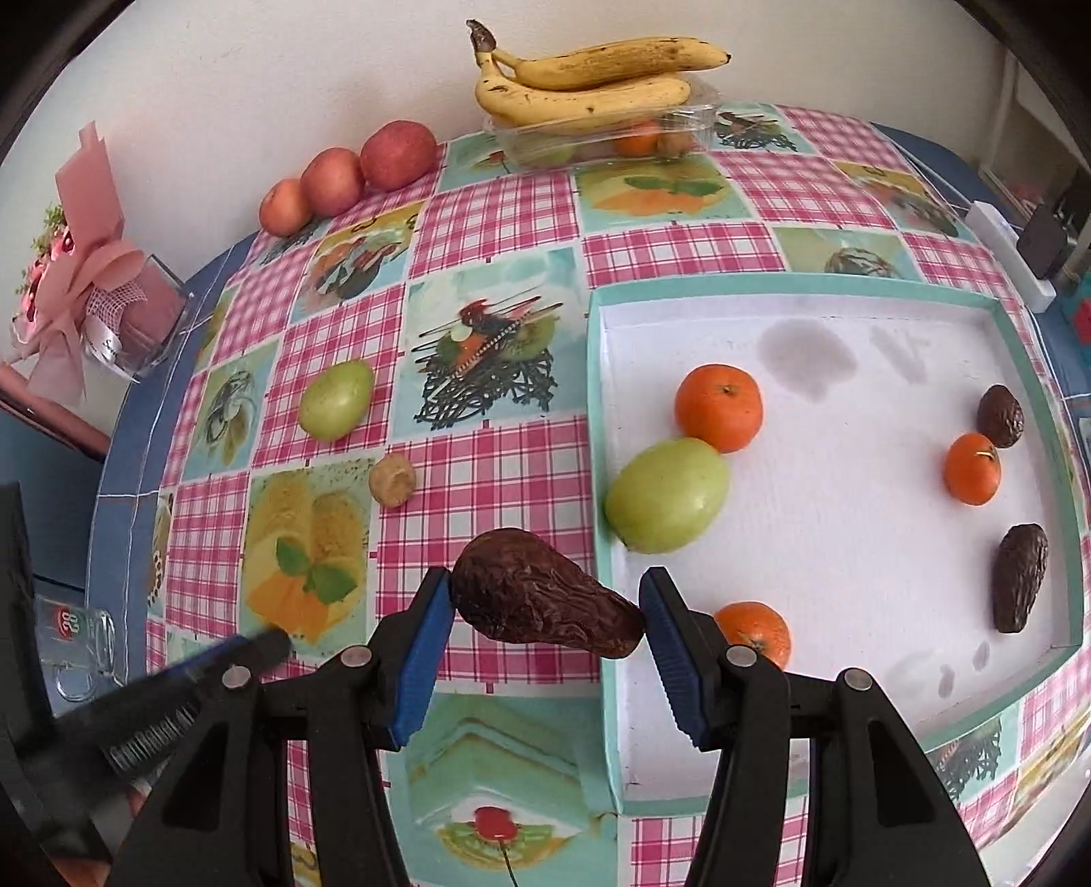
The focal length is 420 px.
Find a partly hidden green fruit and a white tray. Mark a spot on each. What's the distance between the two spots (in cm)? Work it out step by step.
Partly hidden green fruit: at (668, 494), depth: about 14.2 cm
White tray: at (839, 525), depth: about 15.2 cm
Offset across the image: about 9.0 cm
Depth offset = 15.2 - 14.2 = 1.0 cm
Distance = sqrt(offset across the image^2 + depth offset^2) = sqrt(9.0^2 + 1.0^2) = 9.1 cm
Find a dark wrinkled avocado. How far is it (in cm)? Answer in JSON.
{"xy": [517, 589], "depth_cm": 10.2}
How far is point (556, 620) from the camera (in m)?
0.101
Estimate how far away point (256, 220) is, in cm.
40.2
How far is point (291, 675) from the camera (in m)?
0.190
